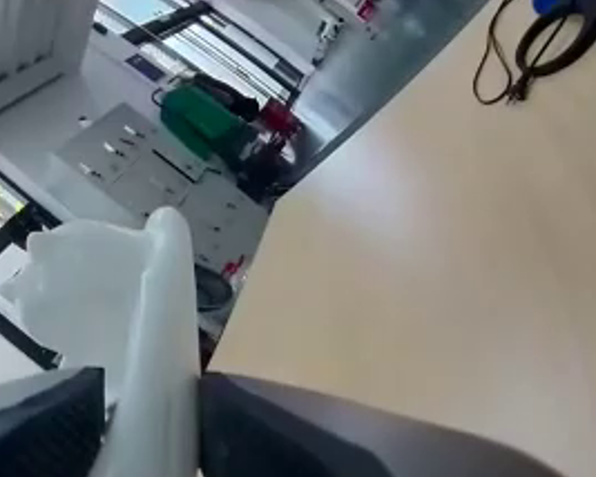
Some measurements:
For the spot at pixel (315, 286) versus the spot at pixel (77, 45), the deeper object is the spot at pixel (77, 45).
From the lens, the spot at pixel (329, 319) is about 0.54 m away.
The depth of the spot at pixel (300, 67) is 5.35 m.
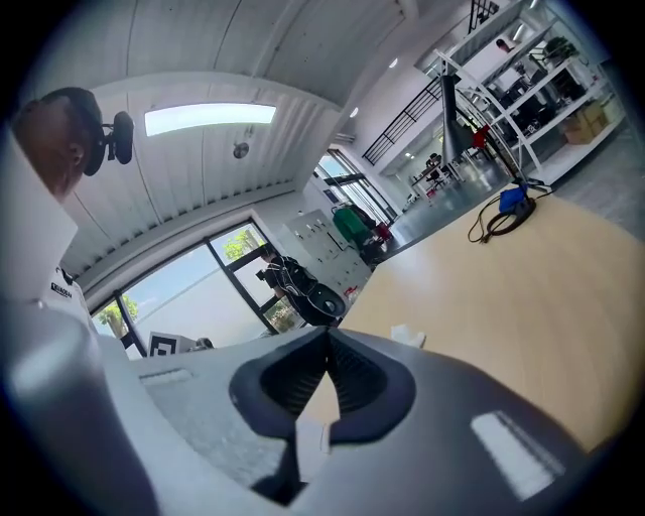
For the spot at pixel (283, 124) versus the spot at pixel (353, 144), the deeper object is the spot at pixel (353, 144).
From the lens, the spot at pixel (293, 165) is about 2.77 m away.
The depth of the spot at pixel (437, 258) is 0.58 m.
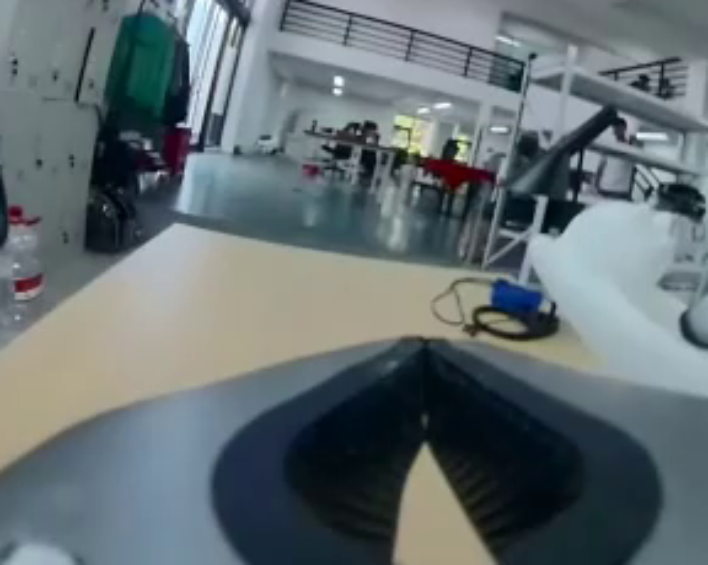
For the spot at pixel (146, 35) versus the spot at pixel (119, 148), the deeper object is the spot at pixel (119, 148).
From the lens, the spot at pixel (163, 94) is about 2.54 m away.
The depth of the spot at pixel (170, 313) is 0.60 m.
